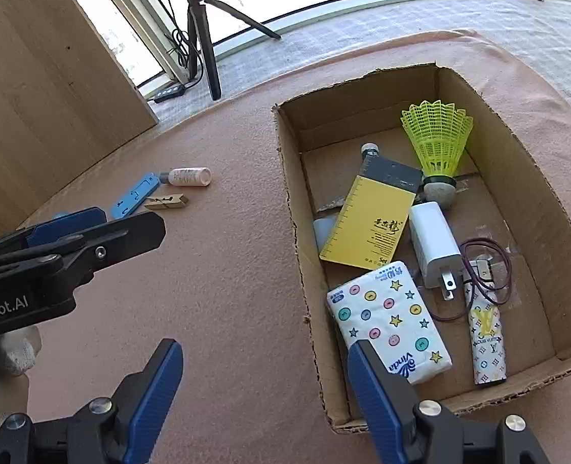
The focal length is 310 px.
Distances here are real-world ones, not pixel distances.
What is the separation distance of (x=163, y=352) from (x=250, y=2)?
2.078 ft

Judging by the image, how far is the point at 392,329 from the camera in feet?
0.550

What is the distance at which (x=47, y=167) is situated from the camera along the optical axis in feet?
1.537

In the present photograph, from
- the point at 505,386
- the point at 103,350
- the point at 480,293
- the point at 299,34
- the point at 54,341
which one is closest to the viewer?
the point at 505,386

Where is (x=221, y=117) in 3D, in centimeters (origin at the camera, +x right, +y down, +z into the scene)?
(-8.6, -15.9, 40.7)

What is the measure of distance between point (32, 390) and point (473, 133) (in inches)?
23.06

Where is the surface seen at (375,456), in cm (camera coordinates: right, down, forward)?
(6.2, 14.3, 15.9)

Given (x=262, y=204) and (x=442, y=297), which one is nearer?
(x=442, y=297)

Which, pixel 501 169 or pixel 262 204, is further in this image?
pixel 262 204

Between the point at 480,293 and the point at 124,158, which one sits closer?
the point at 480,293

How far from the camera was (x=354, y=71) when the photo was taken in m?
0.372

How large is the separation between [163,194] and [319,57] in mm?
305

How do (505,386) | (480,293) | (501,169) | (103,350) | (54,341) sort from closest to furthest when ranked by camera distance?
1. (505,386)
2. (480,293)
3. (501,169)
4. (103,350)
5. (54,341)

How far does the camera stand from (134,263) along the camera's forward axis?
31.9cm

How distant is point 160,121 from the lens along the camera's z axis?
47.7 cm

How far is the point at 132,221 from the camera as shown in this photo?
0.436 feet

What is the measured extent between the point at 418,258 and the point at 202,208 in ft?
0.724

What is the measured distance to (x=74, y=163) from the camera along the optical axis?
1.581 feet

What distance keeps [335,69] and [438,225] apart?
0.972 ft

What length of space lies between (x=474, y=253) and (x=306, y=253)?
0.129 m

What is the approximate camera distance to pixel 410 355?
0.157 meters

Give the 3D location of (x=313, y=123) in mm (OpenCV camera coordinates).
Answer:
(28, -103, 286)

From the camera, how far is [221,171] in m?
0.344
